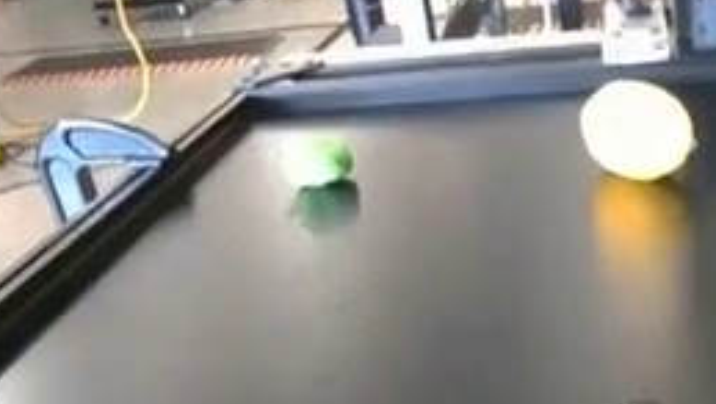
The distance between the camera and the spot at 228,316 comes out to 44.0 cm.
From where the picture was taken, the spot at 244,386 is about 38.2 cm away.
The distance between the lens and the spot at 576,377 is 33.3 cm.
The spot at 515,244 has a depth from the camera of 45.0 cm.
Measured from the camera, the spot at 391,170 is 57.9 cm away.
